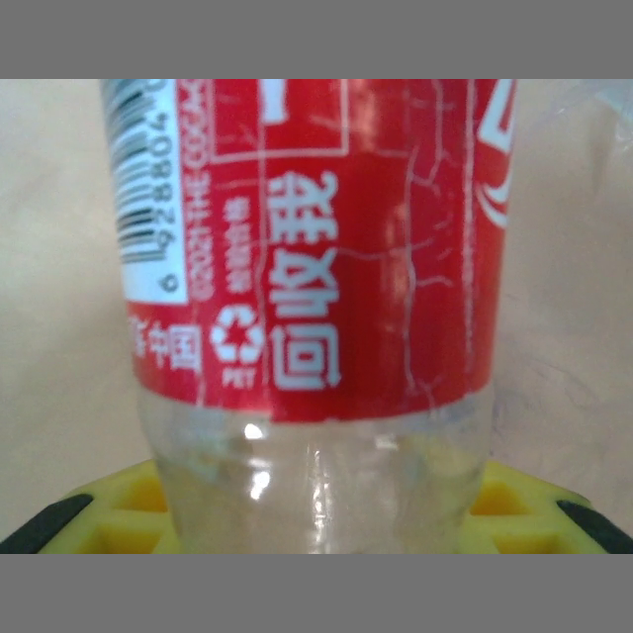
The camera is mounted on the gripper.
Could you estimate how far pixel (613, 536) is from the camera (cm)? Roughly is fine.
5 centimeters
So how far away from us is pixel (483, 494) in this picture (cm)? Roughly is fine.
7 centimeters
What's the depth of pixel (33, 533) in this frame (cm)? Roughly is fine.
5 centimeters
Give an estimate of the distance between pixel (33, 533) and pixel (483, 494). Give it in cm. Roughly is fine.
7 centimeters
